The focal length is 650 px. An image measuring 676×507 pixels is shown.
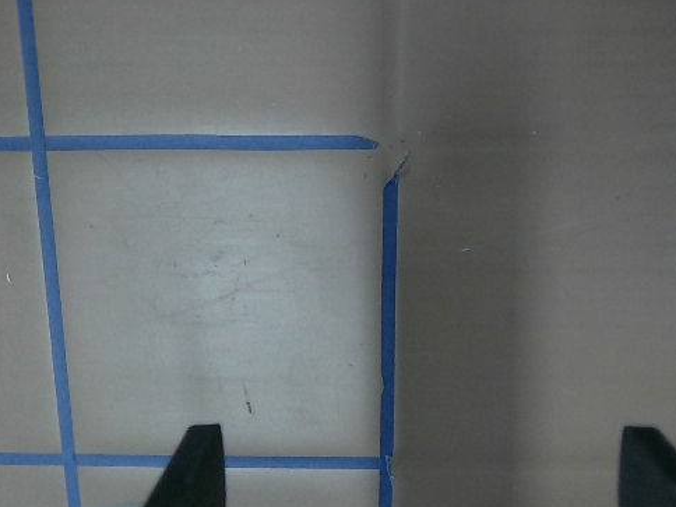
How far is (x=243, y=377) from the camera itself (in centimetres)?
48.5

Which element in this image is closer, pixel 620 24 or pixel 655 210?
pixel 620 24

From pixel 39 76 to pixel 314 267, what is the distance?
0.221 meters

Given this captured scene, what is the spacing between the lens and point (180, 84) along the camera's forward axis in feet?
1.404

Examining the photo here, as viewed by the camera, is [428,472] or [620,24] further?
[428,472]

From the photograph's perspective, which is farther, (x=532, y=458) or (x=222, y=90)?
(x=532, y=458)

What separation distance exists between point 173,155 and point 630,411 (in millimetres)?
377

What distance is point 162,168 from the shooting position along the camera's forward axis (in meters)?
0.444

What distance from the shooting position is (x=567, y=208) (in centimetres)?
44.0

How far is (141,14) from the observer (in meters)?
0.417

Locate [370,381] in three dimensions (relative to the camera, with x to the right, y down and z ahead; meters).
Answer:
(0.024, 0.094, 0.482)

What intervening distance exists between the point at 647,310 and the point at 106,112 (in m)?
0.397

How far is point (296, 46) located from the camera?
418mm

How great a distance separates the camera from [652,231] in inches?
17.38

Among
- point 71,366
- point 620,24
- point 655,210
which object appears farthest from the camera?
point 71,366

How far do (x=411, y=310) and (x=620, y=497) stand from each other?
32.5cm

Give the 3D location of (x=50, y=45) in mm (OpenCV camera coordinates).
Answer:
(-186, -135, 425)

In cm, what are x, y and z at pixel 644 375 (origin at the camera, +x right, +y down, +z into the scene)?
(22.4, 8.9, 47.3)

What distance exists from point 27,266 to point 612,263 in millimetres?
410

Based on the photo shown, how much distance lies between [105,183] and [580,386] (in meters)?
0.366

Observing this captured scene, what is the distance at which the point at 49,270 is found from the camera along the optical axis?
468 millimetres

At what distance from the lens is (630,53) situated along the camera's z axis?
1.343 ft

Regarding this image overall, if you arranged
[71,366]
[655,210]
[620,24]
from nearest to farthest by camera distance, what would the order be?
[620,24], [655,210], [71,366]
